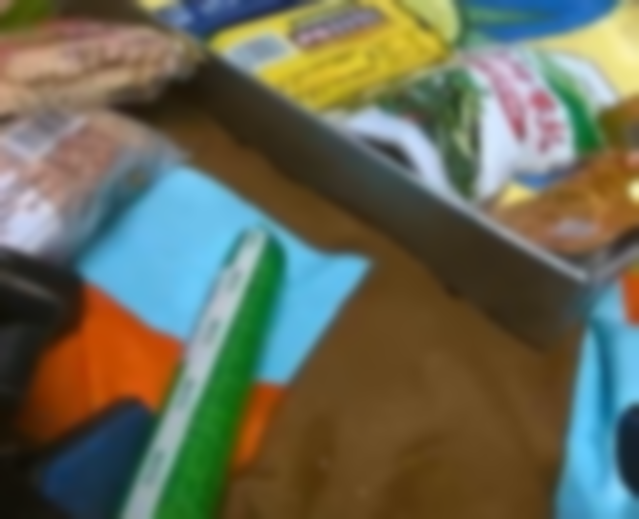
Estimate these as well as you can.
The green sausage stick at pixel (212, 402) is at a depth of 14.6 cm.
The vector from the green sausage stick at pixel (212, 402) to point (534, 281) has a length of 10.3 cm.
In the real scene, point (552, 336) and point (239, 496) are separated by 11.4 cm, point to point.
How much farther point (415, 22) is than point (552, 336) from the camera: 10.8 cm.
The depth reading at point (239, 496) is 13.4 cm.
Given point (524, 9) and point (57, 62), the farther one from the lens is point (524, 9).
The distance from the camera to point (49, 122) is 19.3 cm.
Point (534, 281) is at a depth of 20.0 cm.
